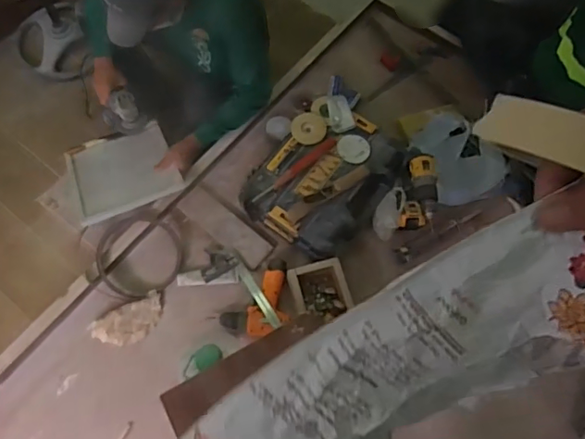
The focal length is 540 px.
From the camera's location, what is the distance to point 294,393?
368 mm

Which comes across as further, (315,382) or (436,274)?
(315,382)

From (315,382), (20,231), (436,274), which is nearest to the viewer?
(436,274)

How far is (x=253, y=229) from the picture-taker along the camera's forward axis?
1504 mm

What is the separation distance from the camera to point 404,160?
5.107ft

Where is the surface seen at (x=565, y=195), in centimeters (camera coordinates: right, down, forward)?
(13.2, -1.2, 26.2)

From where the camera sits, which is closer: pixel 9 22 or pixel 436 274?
pixel 436 274

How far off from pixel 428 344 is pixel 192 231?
1.284 metres

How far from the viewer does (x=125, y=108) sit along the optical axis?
169.5cm

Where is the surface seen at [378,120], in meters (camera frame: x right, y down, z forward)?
(0.279, -0.323, 1.743)

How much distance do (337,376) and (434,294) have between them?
0.088 meters

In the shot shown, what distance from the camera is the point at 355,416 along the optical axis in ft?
1.226

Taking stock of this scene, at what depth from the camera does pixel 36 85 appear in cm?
216.2

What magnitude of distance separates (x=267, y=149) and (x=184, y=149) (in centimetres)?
26.6

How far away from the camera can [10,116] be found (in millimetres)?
2147

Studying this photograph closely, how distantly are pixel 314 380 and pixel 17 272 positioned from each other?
5.908 feet

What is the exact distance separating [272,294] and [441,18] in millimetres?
1058

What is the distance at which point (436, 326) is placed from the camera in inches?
12.81

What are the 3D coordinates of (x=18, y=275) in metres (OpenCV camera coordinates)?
(-0.934, 0.188, 1.883)

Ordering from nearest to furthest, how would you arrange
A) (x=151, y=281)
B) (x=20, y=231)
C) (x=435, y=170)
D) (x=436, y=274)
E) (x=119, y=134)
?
1. (x=436, y=274)
2. (x=435, y=170)
3. (x=151, y=281)
4. (x=119, y=134)
5. (x=20, y=231)

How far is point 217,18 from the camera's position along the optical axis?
1.419 meters

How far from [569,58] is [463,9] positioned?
16.27 inches
